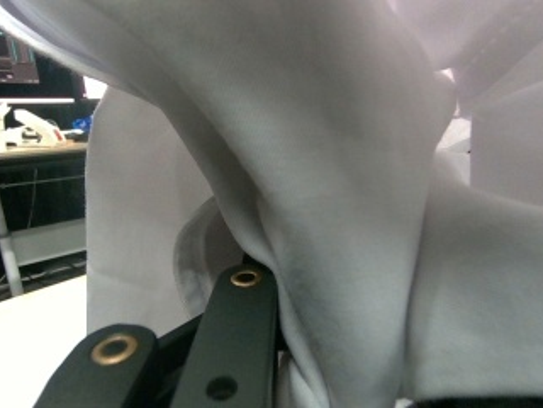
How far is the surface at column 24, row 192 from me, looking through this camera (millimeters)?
1517 mm

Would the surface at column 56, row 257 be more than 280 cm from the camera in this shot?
no

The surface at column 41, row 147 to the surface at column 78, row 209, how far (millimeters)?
518 mm

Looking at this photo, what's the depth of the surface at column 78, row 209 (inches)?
65.0 in

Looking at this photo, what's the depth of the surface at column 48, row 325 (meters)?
0.412 m

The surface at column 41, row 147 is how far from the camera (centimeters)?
118.9 cm

